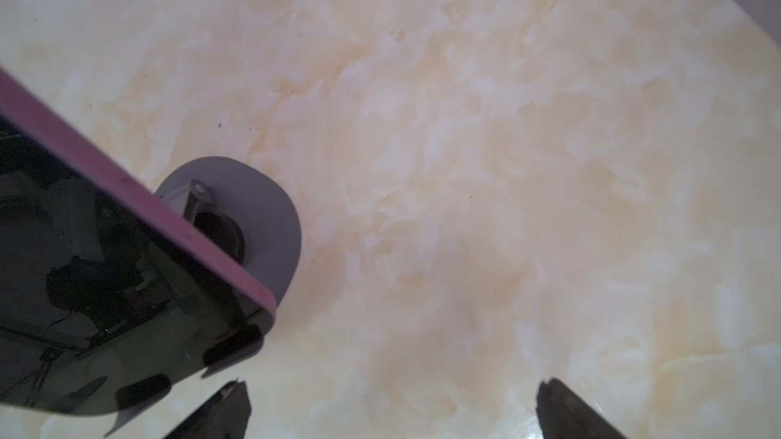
Operator: in the cam frame, jaws up or down toward the round grey phone stand located at (266, 217)
Use a full sentence.
Robot: To line up on the round grey phone stand located at (266, 217), the camera view shows the gripper should go up.
Operator: If the gripper were to line up with the round grey phone stand located at (266, 217), would it shift left or right? Use a full sentence.
Robot: Relative to the end effector, the round grey phone stand located at (266, 217) falls on the left.
